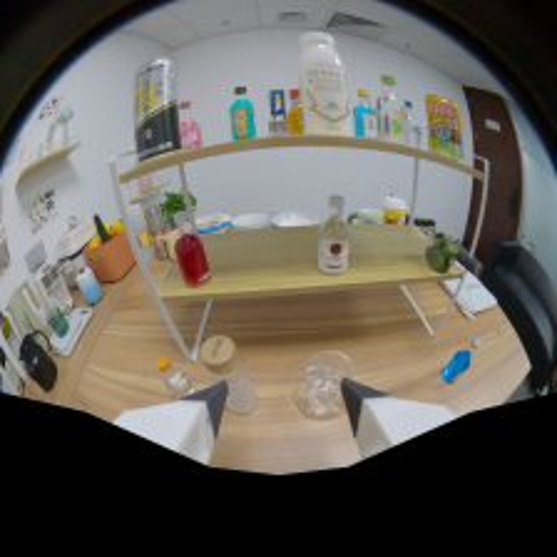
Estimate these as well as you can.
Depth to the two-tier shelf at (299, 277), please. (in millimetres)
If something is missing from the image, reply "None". 280 mm
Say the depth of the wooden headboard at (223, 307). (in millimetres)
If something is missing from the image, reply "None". None
